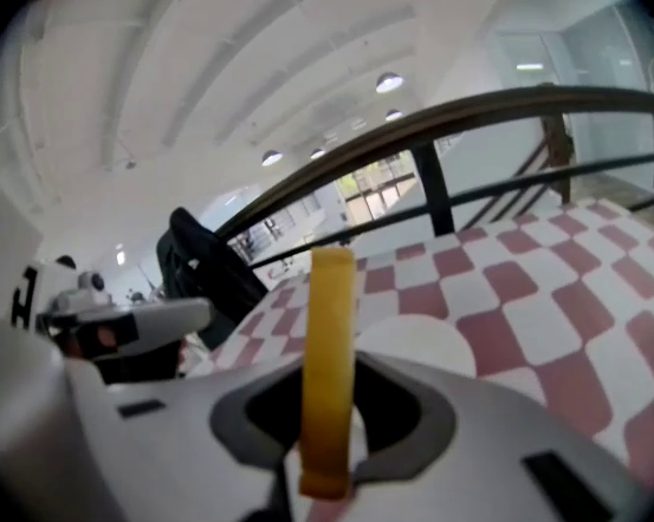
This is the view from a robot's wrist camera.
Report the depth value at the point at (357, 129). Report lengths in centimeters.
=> About 517.2cm from the camera.
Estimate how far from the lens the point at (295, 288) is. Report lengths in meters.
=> The depth is 0.488m.
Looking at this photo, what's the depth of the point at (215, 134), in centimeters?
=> Approximately 340.7cm.
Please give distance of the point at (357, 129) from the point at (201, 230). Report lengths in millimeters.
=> ~6512mm
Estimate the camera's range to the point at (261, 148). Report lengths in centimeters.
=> Approximately 481.5cm.
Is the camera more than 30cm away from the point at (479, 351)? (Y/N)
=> N
